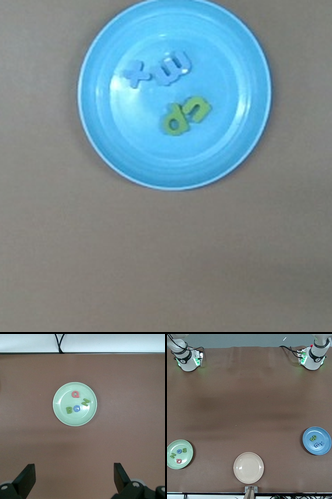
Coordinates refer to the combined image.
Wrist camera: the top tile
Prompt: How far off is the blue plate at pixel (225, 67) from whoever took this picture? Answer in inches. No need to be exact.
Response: 23

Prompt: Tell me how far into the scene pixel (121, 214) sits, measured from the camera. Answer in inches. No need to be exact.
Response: 24

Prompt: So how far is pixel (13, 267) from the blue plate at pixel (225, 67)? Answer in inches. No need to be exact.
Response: 13

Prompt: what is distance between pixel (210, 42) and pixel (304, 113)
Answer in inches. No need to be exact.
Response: 5

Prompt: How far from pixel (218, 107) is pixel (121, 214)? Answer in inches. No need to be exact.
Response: 6

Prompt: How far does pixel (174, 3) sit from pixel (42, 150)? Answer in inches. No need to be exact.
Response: 8

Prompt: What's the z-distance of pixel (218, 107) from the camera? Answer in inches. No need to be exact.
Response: 23

